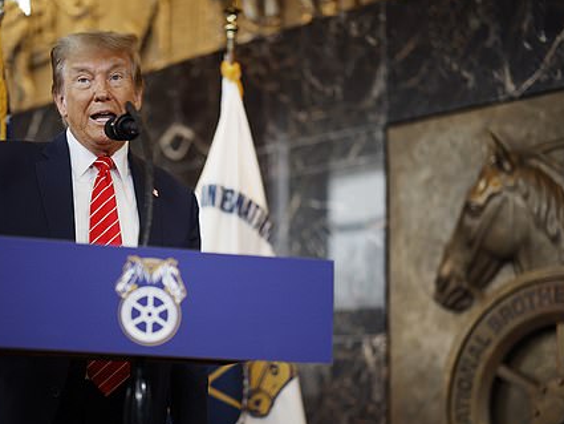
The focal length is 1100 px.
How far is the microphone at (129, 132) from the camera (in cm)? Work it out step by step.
Edges: (109, 119), (148, 245)
Real size across the view ~ 26.9 cm
Apparent size = sqrt((148 - 109)**2 + (245 - 119)**2) = 132 px
Depth = focal length * real size / apparent size = 1100 * 26.9 / 132 = 224.2 cm
